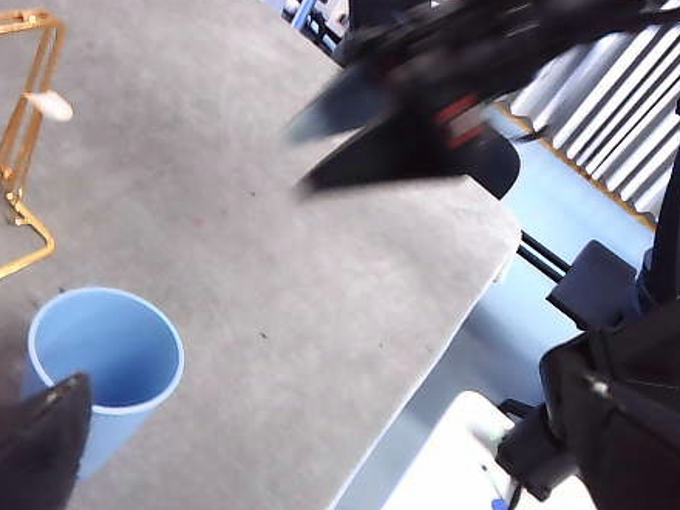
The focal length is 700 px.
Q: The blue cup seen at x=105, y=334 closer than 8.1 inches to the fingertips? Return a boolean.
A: false
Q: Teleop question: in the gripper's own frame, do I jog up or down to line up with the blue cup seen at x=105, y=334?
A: down
